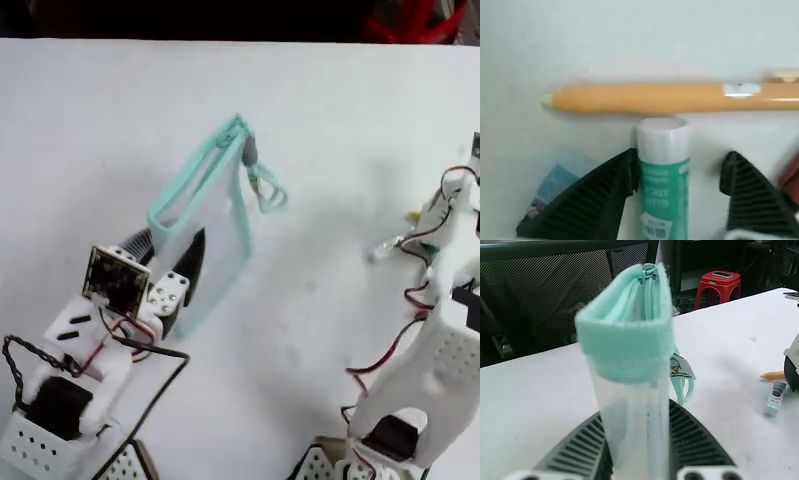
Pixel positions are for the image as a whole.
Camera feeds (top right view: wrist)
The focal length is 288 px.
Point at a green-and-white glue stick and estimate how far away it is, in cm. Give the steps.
Position in the image: (663, 185)
Endpoints: (640, 193), (688, 192)
Size in the image = √((688 − 640)² + (193 − 192)²) = 48 px
True size ≈ 2.2 cm
Depth = focal length × true size ÷ size in the image = 288 × 2.2 ÷ 48 = 13.2 cm
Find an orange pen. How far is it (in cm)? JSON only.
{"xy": [701, 97], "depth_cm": 11.8}
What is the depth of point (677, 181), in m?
0.126
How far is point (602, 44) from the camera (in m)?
0.122
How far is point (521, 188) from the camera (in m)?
0.143
